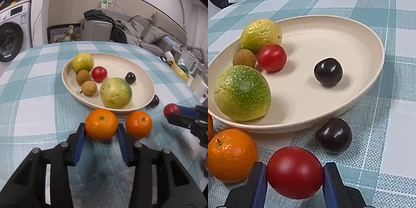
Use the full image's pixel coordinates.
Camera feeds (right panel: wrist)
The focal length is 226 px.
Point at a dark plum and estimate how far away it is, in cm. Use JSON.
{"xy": [328, 72], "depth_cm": 20.1}
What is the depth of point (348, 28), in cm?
25.6
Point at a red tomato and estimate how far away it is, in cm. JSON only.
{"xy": [294, 172], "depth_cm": 11.1}
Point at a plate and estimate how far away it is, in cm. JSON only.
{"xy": [338, 38], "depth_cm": 26.4}
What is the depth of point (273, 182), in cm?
11.6
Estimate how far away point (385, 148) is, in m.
0.16
